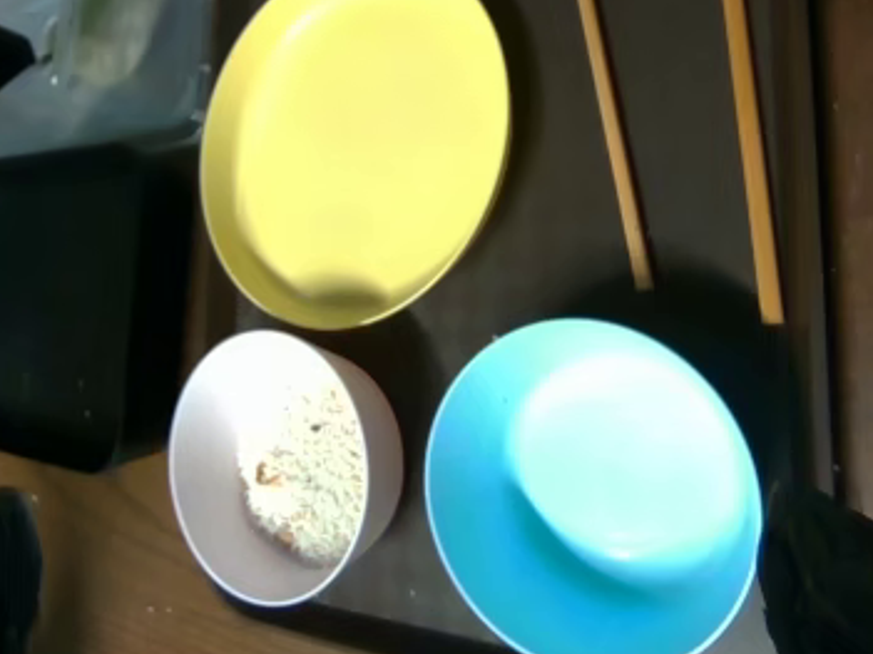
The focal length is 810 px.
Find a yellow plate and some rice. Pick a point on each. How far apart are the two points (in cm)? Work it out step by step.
Yellow plate: pixel (354, 138), depth ≈ 40.3 cm
Rice: pixel (299, 446), depth ≈ 38.8 cm
Gap in the image plane ≈ 15.2 cm
Depth gap = 40.3 − 38.8 = 1.5 cm
Total distance = √(gap in the image plane² + depth gap²) = √(15.2² + 1.5²) = 15.3 cm
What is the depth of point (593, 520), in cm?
31.4
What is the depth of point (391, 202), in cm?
38.6
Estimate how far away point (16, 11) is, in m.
0.583
